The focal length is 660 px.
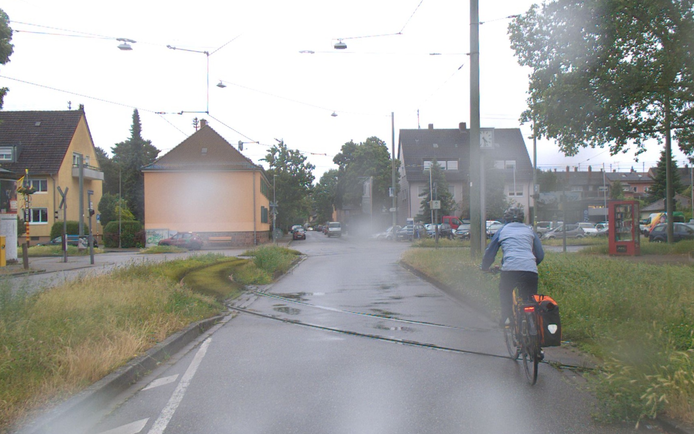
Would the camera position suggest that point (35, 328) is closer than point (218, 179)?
Yes

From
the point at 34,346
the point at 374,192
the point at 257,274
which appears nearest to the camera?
the point at 34,346

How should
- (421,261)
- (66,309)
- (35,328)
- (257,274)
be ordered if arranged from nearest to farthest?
1. (35,328)
2. (66,309)
3. (257,274)
4. (421,261)

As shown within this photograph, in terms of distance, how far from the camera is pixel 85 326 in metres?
7.76

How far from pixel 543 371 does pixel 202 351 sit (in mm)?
4316

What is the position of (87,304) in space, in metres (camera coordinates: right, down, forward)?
(-3.56, 1.15, 9.08)

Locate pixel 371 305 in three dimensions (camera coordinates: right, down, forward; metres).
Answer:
(0.47, 1.66, 12.84)

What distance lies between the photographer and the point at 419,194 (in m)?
77.4

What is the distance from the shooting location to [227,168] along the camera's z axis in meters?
60.2

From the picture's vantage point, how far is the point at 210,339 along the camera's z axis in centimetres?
918

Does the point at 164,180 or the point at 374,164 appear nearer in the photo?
the point at 164,180

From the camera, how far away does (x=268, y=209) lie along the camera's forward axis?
246 feet

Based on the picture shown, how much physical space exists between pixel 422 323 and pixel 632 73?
1813cm

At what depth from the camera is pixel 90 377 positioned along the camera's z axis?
19.6ft

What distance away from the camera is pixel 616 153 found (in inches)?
1247

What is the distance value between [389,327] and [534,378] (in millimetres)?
4110

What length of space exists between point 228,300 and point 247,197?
46958 millimetres

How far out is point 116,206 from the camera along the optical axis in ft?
242

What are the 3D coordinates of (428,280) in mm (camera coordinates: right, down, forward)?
(2361, 1757, 18934)

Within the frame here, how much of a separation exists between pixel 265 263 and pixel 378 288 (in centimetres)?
524

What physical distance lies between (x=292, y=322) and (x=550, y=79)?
21691 millimetres

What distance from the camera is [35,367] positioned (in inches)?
236

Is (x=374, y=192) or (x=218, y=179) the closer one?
(x=218, y=179)
